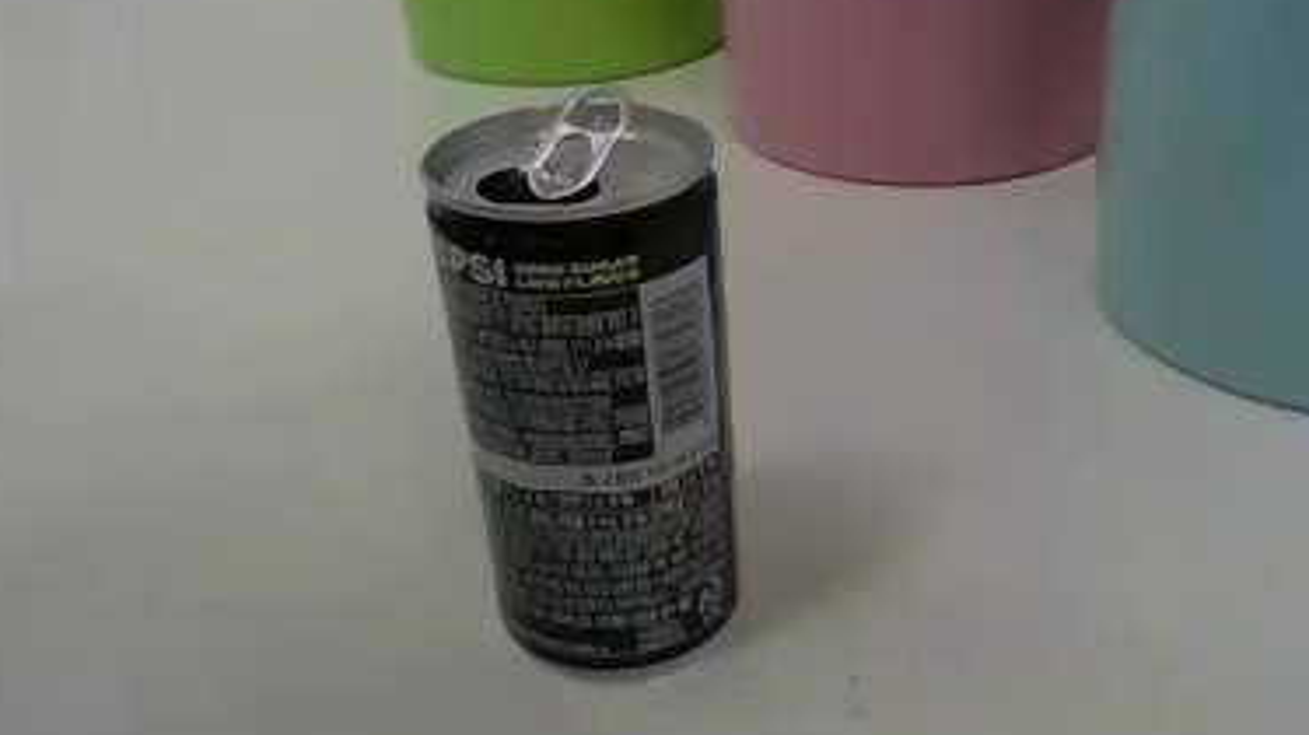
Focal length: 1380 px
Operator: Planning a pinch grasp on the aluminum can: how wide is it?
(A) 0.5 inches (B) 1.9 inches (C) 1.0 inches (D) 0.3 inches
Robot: B
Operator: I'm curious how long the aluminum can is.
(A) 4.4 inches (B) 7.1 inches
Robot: A
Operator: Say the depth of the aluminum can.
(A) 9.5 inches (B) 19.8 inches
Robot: A
